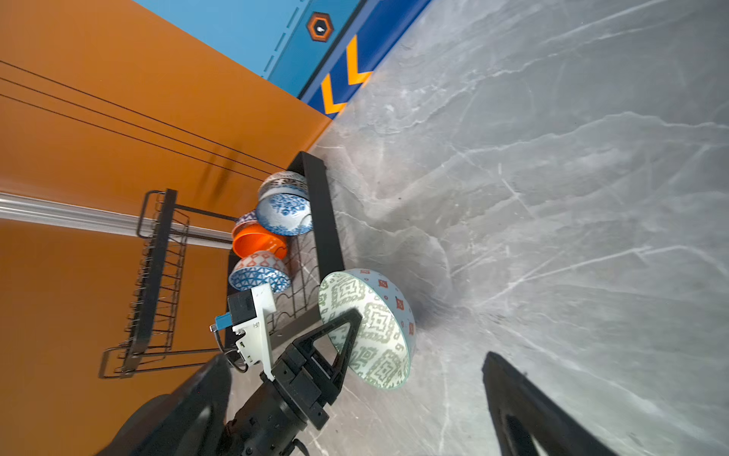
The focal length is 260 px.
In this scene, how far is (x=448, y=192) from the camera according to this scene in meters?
0.317

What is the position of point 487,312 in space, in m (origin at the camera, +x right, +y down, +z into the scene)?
(0.134, 0.087, 0.258)

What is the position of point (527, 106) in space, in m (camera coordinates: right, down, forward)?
(0.181, -0.112, 0.267)

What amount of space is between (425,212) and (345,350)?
0.609 ft

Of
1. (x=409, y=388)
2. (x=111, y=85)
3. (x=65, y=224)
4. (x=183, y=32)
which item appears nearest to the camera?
(x=409, y=388)

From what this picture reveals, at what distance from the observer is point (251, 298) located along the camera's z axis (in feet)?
0.908

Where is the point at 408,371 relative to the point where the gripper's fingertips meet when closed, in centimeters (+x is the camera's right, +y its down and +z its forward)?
(4.9, 7.8, 13.8)

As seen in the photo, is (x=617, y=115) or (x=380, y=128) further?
(x=380, y=128)

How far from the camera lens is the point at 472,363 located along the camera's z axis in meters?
0.260

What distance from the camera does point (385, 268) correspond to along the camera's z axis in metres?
0.371

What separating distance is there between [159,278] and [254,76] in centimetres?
37.3

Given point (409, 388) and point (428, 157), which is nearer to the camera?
point (409, 388)

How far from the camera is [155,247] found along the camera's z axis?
416 mm

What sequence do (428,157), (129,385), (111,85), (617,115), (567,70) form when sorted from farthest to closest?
(129,385)
(111,85)
(428,157)
(567,70)
(617,115)

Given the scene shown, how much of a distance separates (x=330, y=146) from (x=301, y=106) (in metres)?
0.107

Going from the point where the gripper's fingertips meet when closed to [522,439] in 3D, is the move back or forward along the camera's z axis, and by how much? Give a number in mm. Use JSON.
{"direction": "back", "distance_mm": 17}

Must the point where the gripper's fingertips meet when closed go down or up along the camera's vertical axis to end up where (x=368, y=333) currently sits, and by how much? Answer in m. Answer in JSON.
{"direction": "down", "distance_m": 0.068}

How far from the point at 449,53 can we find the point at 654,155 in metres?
0.257

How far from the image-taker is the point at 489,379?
0.090m

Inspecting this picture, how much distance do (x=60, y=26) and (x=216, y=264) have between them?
2.212 feet

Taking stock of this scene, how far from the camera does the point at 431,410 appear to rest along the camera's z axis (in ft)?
0.921

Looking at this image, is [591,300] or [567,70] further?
[567,70]

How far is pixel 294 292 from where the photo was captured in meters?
0.542

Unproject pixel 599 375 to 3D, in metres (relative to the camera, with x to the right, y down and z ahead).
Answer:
(0.184, 0.109, 0.193)

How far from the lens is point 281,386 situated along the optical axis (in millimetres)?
228

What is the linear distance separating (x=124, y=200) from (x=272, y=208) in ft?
1.676

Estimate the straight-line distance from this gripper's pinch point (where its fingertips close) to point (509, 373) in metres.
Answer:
0.051
